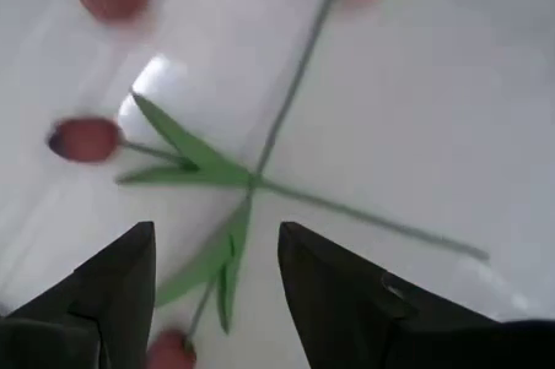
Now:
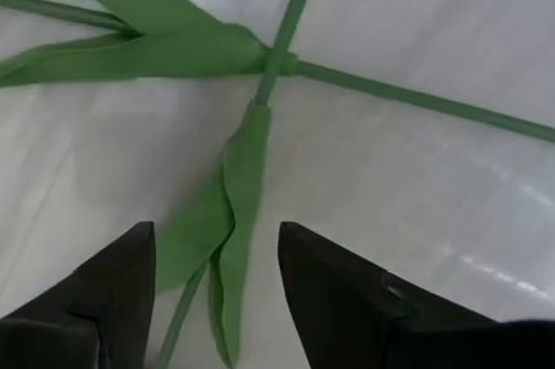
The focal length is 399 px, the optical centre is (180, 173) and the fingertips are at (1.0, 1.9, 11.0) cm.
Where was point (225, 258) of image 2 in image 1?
[229, 270]
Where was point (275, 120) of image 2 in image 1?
[254, 207]
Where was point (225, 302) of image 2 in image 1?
[227, 292]
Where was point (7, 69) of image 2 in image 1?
[134, 174]
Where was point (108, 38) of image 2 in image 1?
[182, 169]
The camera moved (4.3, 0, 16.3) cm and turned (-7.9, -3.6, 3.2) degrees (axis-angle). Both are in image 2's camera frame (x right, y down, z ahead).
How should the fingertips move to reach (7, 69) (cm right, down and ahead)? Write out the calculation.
Match in image 1: (134, 174)
Lens distortion: small
With the camera's turn undone = (134, 174) rotated by (7.9, 3.6, -3.2) degrees = (158, 121)
Disparity in x = 158 - 7 = 151 px
Pixels from centre = 158 - 180 = -22 px
Depth = (focal length · move right - pixels from centre · move ahead) / disparity = (399 · 4.3 - (-22) · 16.3) / 151 = (1715.7 - (-358.6)) / 151 = 2074.3 / 151 = 13.7 cm
Right of the camera = (x - centre x) · depth / focal length = (7 - 180) · 13.7 / 399 = -5.9 cm
Down from the camera = (y - centre y) · depth / focal length = (69 - 173) · 13.7 / 399 = -3.6 cm
From the fingertips = (right, down, depth) - fingertips = (-5.9, -3.6, 13.7) - (1.0, 1.9, 11.0) = (-6.9, -5.5, 2.7) cm
Is that point where the fingertips would close? no
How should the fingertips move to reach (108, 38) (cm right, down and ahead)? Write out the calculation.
Match in image 1: (182, 169)
Lens distortion: small
With the camera's turn undone = (182, 169) rotated by (7.9, 3.6, -3.2) degrees = (206, 113)
Disparity in x = 206 - 108 = 98 px
Pixels from centre = 206 - 180 = 26 px
Depth = (focal length · move right - pixels from centre · move ahead) / disparity = (399 · 4.3 - 26 · 16.3) / 98 = (1715.7 - 423.8) / 98 = 1291.9 / 98 = 13.2 cm
Right of the camera = (x - centre x) · depth / focal length = (108 - 180) · 13.2 / 399 = -2.4 cm
Down from the camera = (y - centre y) · depth / focal length = (38 - 173) · 13.2 / 399 = -4.5 cm
From the fingertips = (right, down, depth) - fingertips = (-2.4, -4.5, 13.2) - (1.0, 1.9, 11.0) = (-3.4, -6.4, 2.2) cm
Is that point where the fingertips would close? no
